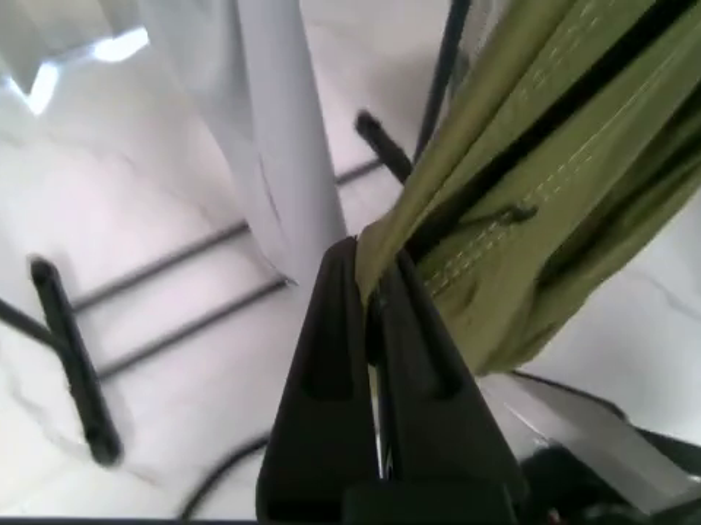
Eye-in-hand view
Operator: From this vantage point, how far off is the spot at <640, 435>?
Robot: Roughly 0.559 metres
Operator: Which one is farther, camera-wise: the spot at <82, 398> or the spot at <40, 34>?
Robot: The spot at <40, 34>
Operator: Find the distance between the spot at <265, 406> and the camera.
Robot: Roughly 0.774 metres
Operator: In this image, which is closer: the spot at <121, 442> or the spot at <587, 358>?
Robot: The spot at <121, 442>
Operator: From this vantage point, how far off is the spot at <183, 325>?
Robot: Roughly 0.828 metres
